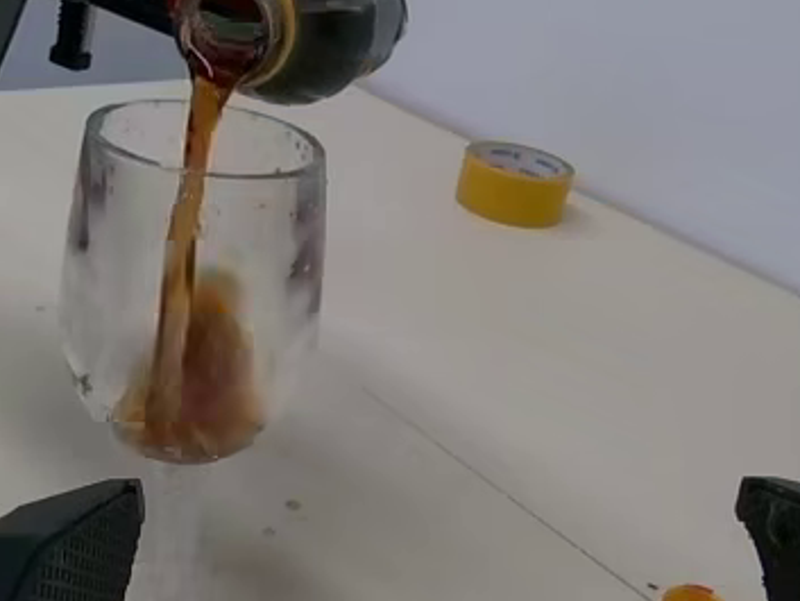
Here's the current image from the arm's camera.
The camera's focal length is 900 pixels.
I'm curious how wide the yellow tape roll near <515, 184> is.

83 mm

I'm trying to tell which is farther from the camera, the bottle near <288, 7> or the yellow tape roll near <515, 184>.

the yellow tape roll

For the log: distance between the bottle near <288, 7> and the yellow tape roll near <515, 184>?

490 mm

